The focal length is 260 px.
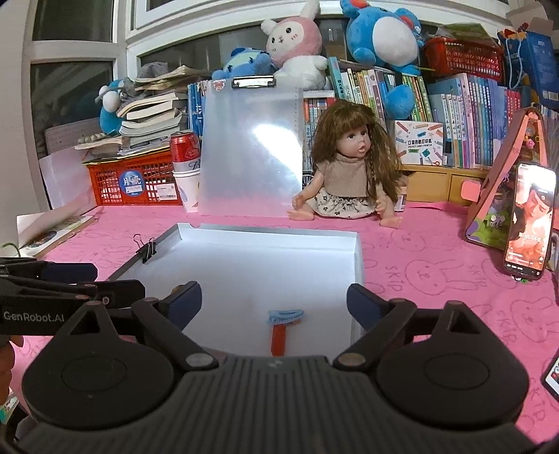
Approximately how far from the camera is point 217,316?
271 millimetres

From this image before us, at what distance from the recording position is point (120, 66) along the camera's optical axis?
728 mm

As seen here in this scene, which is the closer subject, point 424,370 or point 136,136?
point 424,370

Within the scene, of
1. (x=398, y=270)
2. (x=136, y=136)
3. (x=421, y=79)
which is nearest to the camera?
(x=398, y=270)

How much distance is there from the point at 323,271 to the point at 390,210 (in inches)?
8.44

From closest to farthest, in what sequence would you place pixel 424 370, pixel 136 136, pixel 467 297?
1. pixel 424 370
2. pixel 467 297
3. pixel 136 136

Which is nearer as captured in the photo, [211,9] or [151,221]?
[151,221]

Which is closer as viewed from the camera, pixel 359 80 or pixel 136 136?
pixel 359 80

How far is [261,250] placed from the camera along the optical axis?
15.39 inches

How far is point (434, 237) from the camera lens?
0.401 m

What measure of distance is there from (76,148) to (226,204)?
52.9 centimetres

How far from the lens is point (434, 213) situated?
490 millimetres

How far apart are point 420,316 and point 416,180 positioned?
0.530m

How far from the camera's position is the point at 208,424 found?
0.036 m

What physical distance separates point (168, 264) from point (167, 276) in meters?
0.032

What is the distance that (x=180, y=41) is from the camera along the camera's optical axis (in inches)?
27.33

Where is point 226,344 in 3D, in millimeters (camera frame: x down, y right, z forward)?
(121, -49, 235)

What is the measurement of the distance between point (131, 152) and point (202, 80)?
0.865 feet

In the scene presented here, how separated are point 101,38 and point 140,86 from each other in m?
0.411

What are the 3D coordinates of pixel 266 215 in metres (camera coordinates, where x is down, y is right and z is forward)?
(-0.015, -0.020, 0.538)

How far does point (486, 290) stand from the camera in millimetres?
256

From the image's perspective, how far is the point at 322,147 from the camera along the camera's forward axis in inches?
18.91

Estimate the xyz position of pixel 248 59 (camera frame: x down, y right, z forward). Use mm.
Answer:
(-409, -70, 562)
